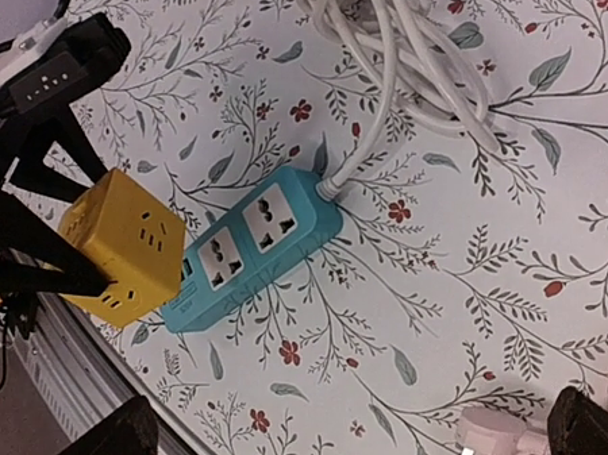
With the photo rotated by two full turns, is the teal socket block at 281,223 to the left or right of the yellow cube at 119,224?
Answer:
right
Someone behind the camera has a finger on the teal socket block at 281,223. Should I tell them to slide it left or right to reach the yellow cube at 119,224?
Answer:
left
